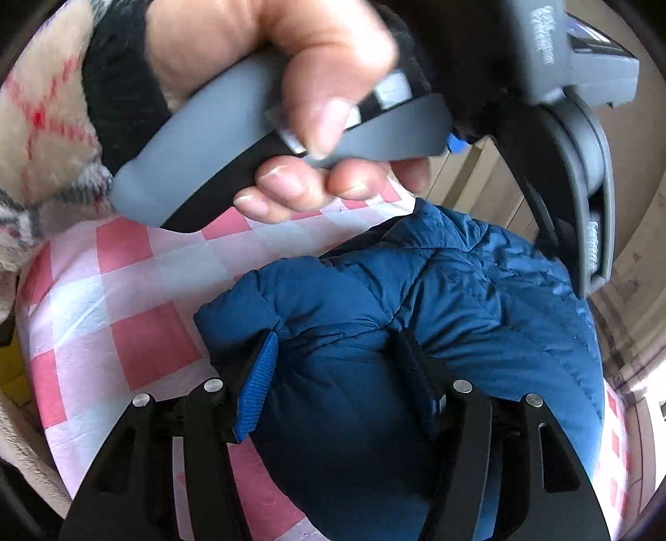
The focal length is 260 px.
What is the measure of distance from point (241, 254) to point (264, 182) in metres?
0.18

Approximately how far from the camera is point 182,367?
5.33 inches

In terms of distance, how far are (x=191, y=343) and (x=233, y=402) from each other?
0.337 feet

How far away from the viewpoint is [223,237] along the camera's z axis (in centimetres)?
24.0

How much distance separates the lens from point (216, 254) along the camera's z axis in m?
0.22

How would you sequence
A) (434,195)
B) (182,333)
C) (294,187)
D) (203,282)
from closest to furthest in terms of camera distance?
1. (294,187)
2. (182,333)
3. (203,282)
4. (434,195)

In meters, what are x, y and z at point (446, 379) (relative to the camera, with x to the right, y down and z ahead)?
(0.040, 0.037, 0.079)

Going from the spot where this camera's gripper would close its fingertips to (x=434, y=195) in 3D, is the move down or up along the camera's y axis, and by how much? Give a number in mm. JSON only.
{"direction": "up", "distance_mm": 409}

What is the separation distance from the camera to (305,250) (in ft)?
0.87

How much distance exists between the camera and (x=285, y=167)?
0.07 m

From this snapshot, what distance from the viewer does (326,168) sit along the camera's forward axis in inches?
2.93

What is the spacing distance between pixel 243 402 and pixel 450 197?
1.19 m

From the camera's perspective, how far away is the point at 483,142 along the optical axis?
0.85 m

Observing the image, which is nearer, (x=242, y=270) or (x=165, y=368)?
(x=165, y=368)

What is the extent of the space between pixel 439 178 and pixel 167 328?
1.18 m

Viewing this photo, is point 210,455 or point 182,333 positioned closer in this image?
point 210,455

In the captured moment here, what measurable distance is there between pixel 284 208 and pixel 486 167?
1.14 m

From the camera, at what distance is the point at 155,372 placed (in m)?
0.12

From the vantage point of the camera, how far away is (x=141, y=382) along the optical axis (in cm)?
11.5

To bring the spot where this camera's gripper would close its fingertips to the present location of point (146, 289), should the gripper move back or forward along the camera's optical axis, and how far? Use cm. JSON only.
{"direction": "forward", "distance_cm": 3.6}

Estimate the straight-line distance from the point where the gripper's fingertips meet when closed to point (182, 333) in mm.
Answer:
109

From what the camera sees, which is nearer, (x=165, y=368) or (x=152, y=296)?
(x=165, y=368)

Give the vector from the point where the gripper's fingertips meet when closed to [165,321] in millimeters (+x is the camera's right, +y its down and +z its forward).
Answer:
(-122, -4, 24)

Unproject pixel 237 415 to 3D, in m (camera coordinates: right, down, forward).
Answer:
(-0.030, 0.043, 0.067)

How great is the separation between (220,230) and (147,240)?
80mm

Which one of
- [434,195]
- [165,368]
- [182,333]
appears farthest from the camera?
[434,195]

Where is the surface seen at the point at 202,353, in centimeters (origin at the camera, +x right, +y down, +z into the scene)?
(-8.7, 5.2, 14.9)
